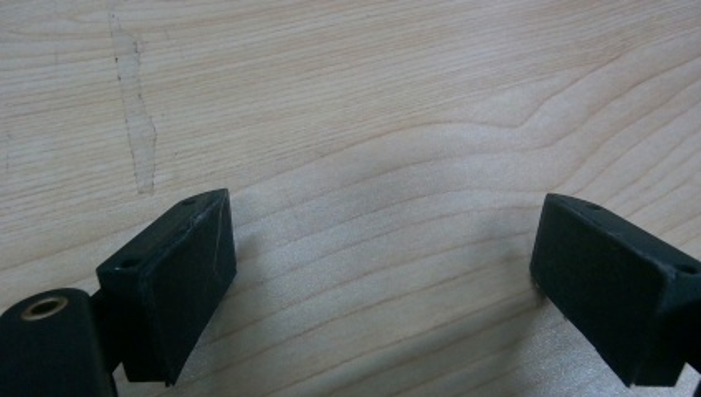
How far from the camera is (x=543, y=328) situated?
9.5 cm

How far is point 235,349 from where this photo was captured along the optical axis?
93mm

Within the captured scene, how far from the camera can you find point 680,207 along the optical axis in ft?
0.364

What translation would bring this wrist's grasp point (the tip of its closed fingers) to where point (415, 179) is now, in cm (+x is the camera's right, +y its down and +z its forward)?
(1.1, -1.4, 0.1)

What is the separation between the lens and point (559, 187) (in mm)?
114

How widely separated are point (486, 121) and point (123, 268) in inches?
4.50

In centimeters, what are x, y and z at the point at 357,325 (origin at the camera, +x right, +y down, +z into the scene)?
(0.2, 3.4, 9.5)

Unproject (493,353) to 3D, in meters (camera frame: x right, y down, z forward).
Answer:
(0.037, 0.040, 0.092)

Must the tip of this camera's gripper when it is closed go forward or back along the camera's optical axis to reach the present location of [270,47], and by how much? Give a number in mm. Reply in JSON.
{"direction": "forward", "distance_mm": 27}

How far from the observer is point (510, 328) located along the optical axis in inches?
3.74

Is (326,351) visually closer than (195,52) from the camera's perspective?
Yes

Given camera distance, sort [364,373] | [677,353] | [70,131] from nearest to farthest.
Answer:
[677,353]
[364,373]
[70,131]

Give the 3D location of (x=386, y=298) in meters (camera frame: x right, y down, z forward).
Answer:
(0.010, 0.027, 0.098)

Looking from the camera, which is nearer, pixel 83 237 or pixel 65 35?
pixel 83 237

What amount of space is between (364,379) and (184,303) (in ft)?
0.156

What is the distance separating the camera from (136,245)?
6.8cm

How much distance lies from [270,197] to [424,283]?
5.3 cm

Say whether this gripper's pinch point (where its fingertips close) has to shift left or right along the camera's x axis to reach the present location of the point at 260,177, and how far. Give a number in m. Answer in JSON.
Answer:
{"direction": "left", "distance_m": 0.038}

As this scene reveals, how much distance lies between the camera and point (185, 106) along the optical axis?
0.127 meters

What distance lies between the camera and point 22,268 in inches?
3.99

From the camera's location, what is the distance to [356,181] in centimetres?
11.5

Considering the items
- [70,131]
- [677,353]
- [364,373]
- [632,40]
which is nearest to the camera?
[677,353]

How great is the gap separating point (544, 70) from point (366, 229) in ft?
0.310

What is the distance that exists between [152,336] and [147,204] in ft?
0.194

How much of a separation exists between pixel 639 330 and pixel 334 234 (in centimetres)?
7.2

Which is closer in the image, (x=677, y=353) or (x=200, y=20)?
(x=677, y=353)

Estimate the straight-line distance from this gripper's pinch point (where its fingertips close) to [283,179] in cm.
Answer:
3.4
